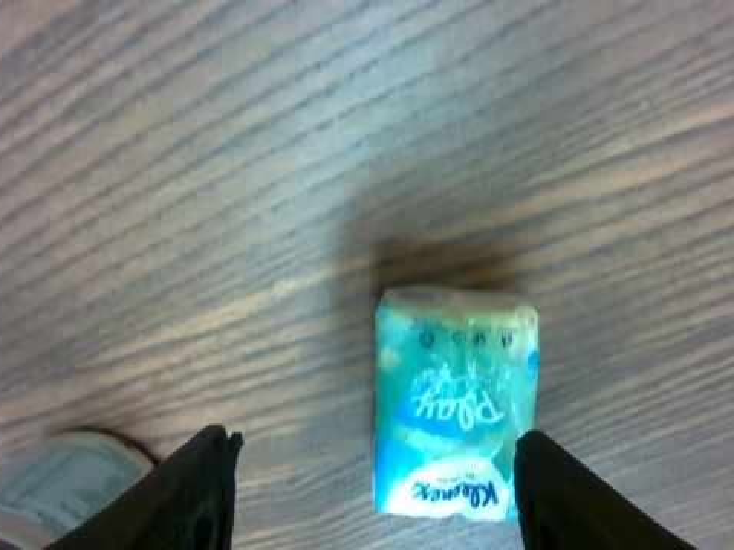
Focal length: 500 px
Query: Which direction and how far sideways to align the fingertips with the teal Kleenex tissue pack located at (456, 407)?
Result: right 20 millimetres
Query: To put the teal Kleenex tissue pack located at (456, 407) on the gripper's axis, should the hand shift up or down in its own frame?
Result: down
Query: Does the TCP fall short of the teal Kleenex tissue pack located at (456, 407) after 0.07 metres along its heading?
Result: no
